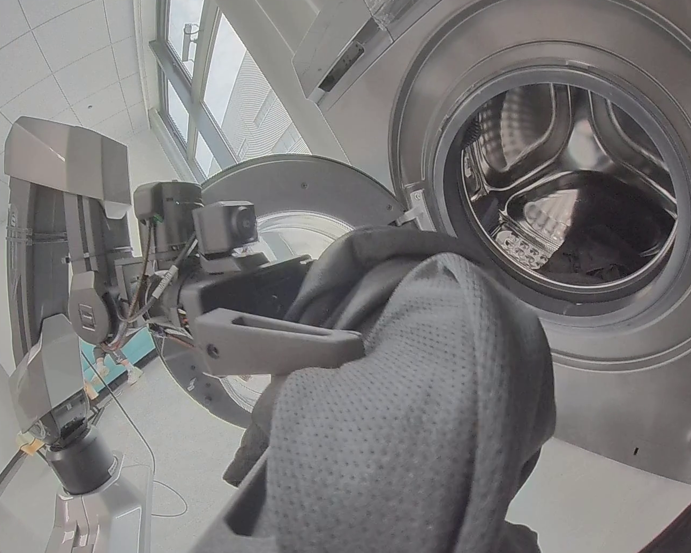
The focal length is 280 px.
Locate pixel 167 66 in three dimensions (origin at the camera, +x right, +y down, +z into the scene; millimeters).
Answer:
(-1657, -2057, 1970)

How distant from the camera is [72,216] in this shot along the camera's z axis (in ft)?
0.516

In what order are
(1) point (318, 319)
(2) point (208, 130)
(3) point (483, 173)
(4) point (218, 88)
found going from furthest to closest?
1. (2) point (208, 130)
2. (4) point (218, 88)
3. (3) point (483, 173)
4. (1) point (318, 319)

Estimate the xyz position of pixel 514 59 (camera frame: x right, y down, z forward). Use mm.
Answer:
(163, -203, 201)

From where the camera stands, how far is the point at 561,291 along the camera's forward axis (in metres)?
0.364

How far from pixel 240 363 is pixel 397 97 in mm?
365

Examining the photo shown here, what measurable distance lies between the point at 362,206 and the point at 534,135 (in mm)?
395

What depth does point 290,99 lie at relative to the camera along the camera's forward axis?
98.4 centimetres

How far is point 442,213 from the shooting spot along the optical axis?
15.52 inches

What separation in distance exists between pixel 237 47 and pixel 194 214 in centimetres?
203.0

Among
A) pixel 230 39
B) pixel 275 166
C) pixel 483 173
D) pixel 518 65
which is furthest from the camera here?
pixel 230 39

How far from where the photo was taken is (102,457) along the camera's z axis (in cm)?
23.0

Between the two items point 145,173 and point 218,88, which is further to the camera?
point 145,173

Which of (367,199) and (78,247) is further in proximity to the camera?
(367,199)

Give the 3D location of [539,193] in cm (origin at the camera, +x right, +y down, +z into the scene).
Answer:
(41.8, -17.9, 52.6)

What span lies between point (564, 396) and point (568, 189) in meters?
0.384

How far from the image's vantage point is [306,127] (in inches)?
40.76

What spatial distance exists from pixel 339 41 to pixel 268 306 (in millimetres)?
371

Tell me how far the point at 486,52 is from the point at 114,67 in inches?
135.97

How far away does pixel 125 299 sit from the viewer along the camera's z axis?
0.181 metres

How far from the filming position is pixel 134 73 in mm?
2078

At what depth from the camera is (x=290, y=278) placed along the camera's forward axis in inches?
7.37
